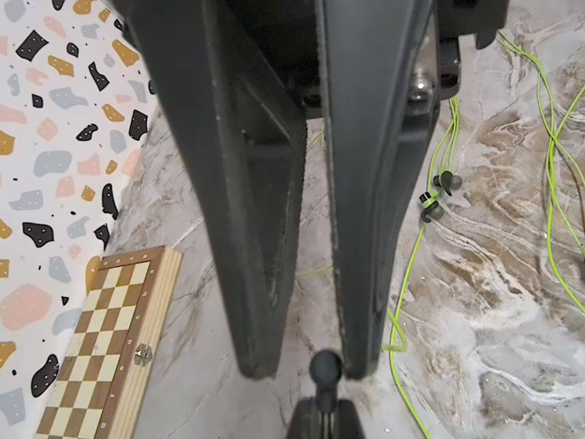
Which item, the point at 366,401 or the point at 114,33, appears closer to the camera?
the point at 366,401

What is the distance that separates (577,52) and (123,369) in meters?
0.55

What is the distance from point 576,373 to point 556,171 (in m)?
0.15

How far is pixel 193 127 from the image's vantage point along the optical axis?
3.58 inches

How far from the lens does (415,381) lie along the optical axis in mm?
339

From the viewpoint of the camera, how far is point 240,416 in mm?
415

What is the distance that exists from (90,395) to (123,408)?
47 mm

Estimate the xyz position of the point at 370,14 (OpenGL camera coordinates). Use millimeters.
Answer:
(15, 36, -77)

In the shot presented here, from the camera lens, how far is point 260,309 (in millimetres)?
96

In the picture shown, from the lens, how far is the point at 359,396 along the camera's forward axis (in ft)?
1.18

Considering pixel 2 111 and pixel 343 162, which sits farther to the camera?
pixel 2 111

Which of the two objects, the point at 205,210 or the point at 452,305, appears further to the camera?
the point at 452,305

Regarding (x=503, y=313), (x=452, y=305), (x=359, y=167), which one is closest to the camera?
(x=359, y=167)

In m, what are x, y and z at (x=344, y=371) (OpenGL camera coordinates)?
(0.011, -0.029, -0.091)

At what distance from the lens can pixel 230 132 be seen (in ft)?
0.30

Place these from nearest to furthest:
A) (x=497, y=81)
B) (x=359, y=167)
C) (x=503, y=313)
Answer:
(x=359, y=167), (x=503, y=313), (x=497, y=81)

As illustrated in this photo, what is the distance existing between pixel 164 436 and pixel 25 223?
1.141ft

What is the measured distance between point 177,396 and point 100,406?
0.08 meters

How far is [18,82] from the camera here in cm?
63.7

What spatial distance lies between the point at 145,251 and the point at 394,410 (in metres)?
0.35

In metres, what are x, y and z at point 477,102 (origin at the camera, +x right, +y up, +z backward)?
(0.190, 0.112, -0.417)

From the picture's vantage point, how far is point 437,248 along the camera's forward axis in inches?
14.76

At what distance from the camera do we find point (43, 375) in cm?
61.1
